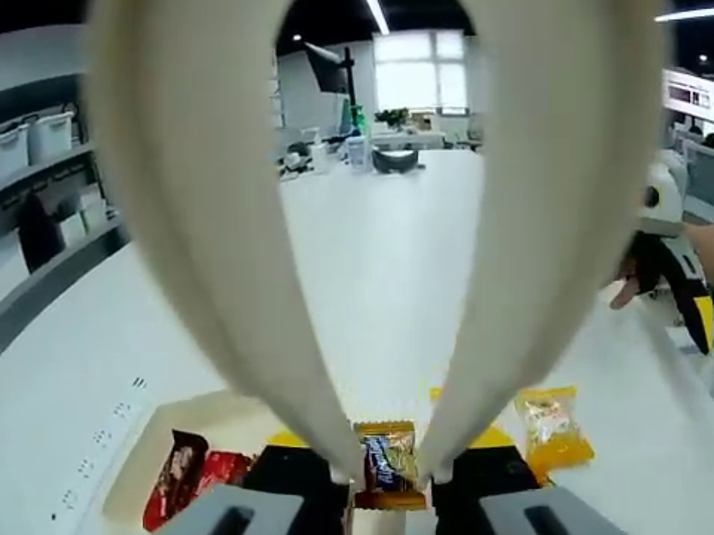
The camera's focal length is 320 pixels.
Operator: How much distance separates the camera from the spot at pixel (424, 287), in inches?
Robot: The camera is 15.0in from the spot at pixel (424, 287).
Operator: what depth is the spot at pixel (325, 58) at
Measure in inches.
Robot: It's 64.6in away.
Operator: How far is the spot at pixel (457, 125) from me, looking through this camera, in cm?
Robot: Its depth is about 406.4cm.
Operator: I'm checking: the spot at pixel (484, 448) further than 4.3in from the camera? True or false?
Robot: false
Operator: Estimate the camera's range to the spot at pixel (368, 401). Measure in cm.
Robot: I'd say 23.6cm.
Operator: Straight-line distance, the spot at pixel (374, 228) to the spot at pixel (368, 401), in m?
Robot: They're about 0.393m apart.
